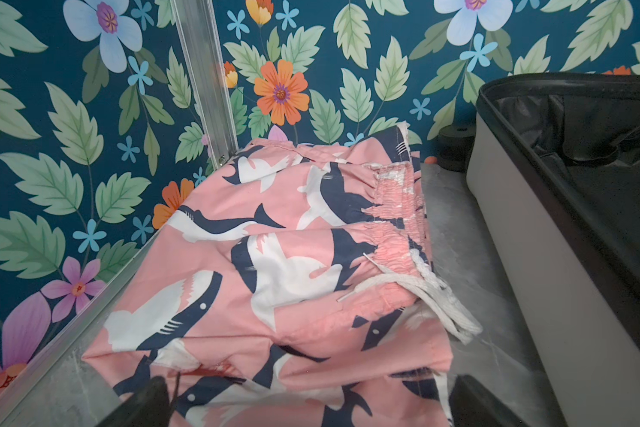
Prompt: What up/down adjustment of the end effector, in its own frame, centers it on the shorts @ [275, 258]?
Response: You'd move 3.2 cm down.

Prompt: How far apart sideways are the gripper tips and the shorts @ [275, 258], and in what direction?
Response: It's 2.9 cm to the left.

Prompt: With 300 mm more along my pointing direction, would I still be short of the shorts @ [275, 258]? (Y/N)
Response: N

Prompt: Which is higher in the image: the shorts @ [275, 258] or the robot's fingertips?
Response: The shorts @ [275, 258] is higher in the image.

